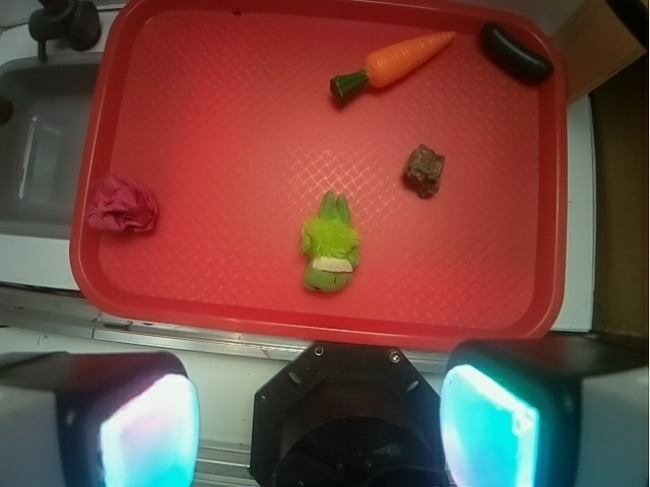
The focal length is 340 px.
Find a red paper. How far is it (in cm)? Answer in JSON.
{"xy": [121, 203], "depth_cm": 25.7}
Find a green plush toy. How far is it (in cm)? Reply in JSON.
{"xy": [330, 245], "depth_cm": 26.5}
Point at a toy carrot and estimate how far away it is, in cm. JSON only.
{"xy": [396, 60], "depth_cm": 27.4}
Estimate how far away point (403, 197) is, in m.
0.284
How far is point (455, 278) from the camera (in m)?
0.278
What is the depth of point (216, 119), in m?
0.295
